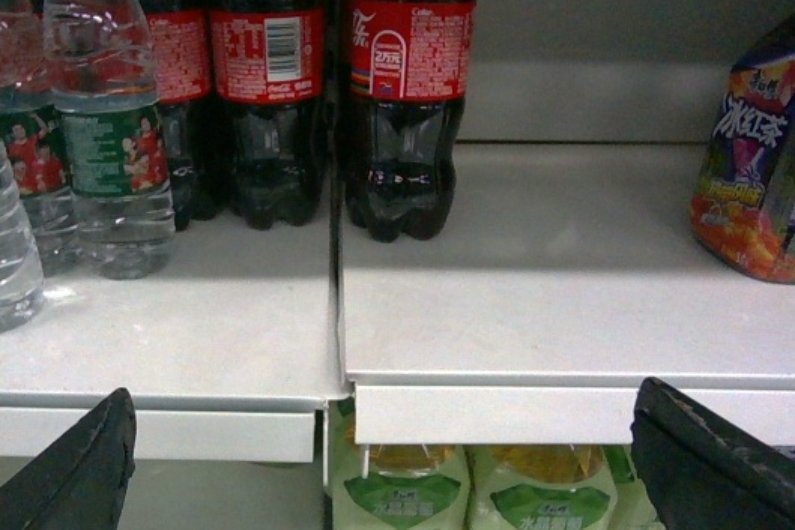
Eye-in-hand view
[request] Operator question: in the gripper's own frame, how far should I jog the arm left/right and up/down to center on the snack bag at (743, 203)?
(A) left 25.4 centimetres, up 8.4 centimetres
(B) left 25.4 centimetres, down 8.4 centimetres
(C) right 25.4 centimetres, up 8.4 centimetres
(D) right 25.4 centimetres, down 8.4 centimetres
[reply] D
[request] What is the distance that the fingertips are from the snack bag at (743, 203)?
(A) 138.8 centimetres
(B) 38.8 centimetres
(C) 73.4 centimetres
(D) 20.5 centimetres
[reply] B
